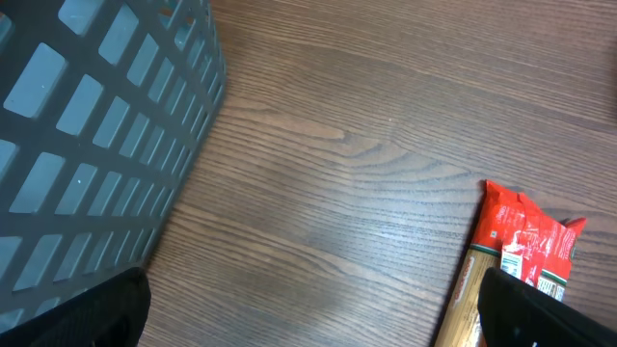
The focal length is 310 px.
Seen from the camera, point (584, 61) lies at a depth of 33.6 cm.
The photo places point (304, 252) at a depth of 30.5 cm.
Between point (29, 245) and point (73, 267), the lens is nearest to point (29, 245).
In the depth comparison of point (121, 101) and point (489, 127), the closer one is point (121, 101).
The distance between the camera and point (372, 111) comes out to 33.0 cm.
